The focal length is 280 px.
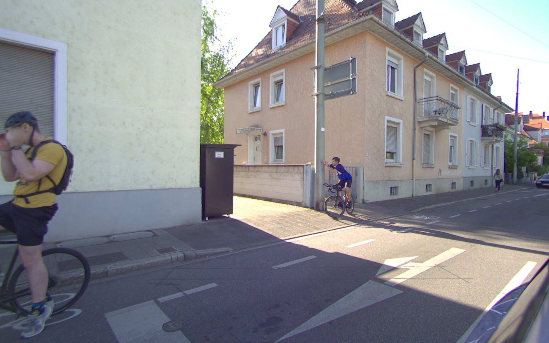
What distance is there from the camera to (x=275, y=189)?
37.2 feet

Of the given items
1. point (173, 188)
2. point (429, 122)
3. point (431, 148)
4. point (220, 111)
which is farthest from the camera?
point (220, 111)

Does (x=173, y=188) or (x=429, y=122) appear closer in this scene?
(x=173, y=188)

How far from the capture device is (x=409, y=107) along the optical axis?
1458 centimetres

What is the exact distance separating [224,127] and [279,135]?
234 inches

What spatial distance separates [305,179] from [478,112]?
1997 centimetres

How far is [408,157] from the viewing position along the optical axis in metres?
14.7

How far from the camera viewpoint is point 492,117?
24930 millimetres

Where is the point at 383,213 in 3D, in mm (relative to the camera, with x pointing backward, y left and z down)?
(-9664, -3818, 1497)

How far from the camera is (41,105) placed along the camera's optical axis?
5.30 meters

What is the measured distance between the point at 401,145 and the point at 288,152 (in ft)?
18.9

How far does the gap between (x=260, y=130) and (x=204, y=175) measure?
404 inches

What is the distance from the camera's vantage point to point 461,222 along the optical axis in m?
8.21

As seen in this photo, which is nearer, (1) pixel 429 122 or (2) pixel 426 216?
(2) pixel 426 216

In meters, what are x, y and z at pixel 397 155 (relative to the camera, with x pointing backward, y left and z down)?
(-14.37, -6.43, -0.60)

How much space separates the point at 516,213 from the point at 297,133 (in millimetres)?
9482

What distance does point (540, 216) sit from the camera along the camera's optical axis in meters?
9.39

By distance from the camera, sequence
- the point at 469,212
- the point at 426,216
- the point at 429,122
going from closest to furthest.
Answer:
1. the point at 426,216
2. the point at 469,212
3. the point at 429,122

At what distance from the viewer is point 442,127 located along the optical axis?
55.1 feet

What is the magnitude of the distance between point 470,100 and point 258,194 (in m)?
18.5

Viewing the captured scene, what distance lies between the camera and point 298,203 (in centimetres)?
1031

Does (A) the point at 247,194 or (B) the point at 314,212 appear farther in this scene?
(A) the point at 247,194

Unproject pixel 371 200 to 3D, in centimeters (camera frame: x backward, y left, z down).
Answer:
(-1237, -440, 134)
